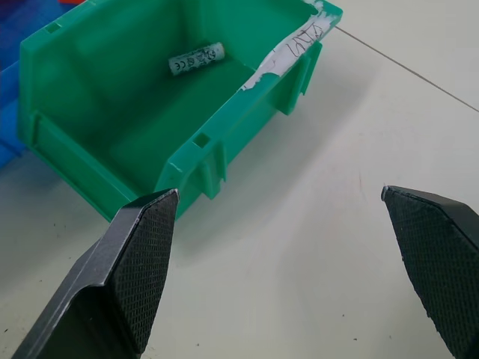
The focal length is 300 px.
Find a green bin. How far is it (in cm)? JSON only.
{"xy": [187, 149], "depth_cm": 15.4}
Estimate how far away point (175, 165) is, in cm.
15.0
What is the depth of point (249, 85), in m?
0.17
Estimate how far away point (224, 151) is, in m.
0.17
